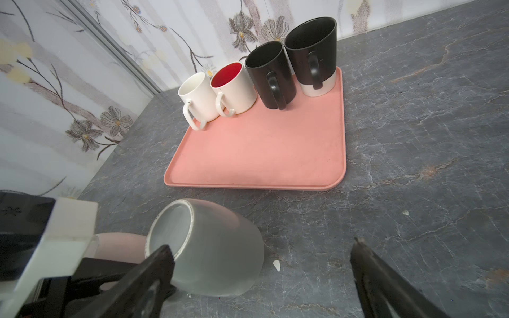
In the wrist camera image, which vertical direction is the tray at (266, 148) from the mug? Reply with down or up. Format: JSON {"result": "down"}
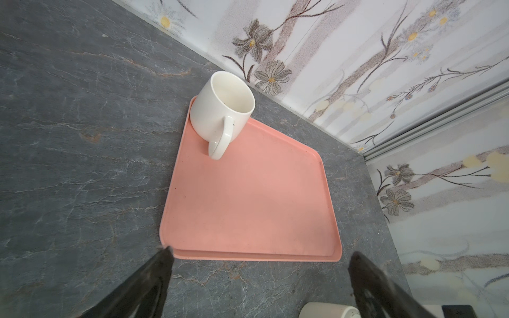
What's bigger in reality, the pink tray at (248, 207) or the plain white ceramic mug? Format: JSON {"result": "pink tray"}
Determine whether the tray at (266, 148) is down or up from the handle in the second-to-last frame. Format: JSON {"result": "down"}
